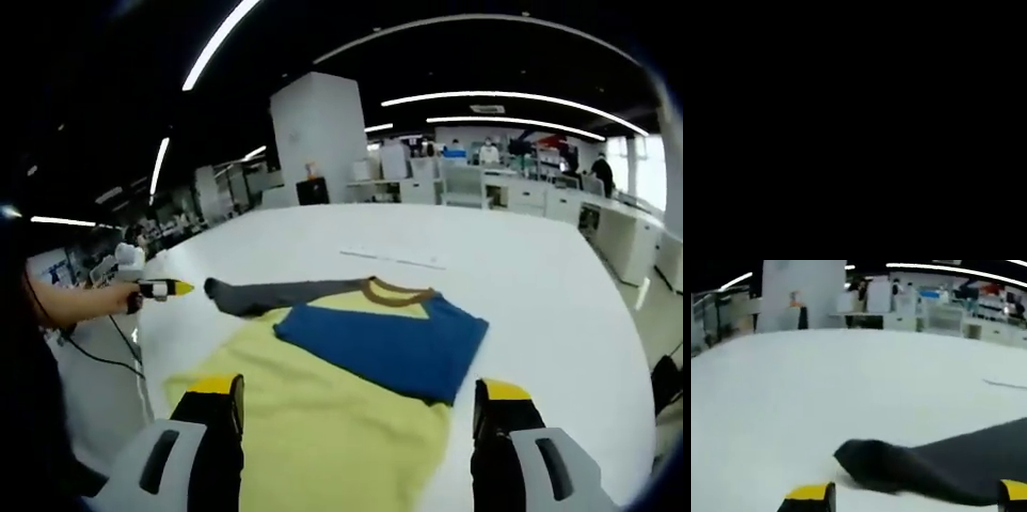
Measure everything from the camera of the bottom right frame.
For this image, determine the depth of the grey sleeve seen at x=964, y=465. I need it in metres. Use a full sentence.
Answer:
The camera is separated from the grey sleeve seen at x=964, y=465 by 0.187 m.
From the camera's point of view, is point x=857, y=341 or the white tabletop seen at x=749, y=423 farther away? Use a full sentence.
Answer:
Of the white tabletop seen at x=749, y=423 and point x=857, y=341, the more remote from the camera is point x=857, y=341.
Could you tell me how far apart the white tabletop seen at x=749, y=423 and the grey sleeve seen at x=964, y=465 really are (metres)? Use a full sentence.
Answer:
Measured point to point, the white tabletop seen at x=749, y=423 and the grey sleeve seen at x=964, y=465 are 0.337 m apart.
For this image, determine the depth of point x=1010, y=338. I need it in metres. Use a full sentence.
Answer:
Point x=1010, y=338 is at a depth of 1.930 m.
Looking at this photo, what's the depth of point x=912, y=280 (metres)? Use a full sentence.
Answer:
In camera coordinates, point x=912, y=280 has a depth of 5.418 m.
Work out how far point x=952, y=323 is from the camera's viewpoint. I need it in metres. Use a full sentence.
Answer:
The distance between the camera and point x=952, y=323 comes out to 2.122 m.
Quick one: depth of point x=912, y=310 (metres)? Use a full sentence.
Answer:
The distance between the lens and point x=912, y=310 is 2.366 m.
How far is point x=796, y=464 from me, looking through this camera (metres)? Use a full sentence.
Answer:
By my estimate, point x=796, y=464 is 0.220 m from the camera.
